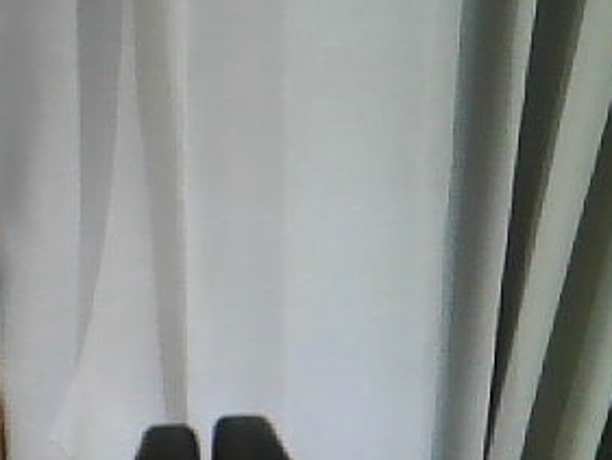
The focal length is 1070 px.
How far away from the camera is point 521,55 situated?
0.981m

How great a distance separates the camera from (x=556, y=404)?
1.255 metres

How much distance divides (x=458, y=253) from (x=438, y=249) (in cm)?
13.7

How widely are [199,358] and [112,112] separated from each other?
0.739 ft

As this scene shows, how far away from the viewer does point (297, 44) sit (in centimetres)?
88.3

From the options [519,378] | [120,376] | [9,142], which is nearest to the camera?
[9,142]

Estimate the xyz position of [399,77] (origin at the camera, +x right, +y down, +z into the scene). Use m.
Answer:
(0.076, -0.125, 0.897)

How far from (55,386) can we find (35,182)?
194mm

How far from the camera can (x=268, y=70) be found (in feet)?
2.905

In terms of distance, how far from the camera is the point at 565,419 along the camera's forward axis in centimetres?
124.5

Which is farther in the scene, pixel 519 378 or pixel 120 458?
pixel 519 378

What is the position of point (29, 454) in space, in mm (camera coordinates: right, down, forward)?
(-255, 208, 981)

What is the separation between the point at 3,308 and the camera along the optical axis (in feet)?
3.078

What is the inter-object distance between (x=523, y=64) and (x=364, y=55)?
17.4 cm

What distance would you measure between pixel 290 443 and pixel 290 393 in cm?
5.1

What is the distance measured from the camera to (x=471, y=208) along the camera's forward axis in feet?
3.503

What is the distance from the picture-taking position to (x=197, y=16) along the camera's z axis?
82.1 cm

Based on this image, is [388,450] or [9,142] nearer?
[9,142]

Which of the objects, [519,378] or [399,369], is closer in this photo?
[399,369]

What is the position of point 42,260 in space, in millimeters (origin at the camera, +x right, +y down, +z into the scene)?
(-233, 27, 940)

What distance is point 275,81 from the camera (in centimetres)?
89.1

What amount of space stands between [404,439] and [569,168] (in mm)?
300

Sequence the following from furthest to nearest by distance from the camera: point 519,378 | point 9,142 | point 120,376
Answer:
point 519,378
point 120,376
point 9,142
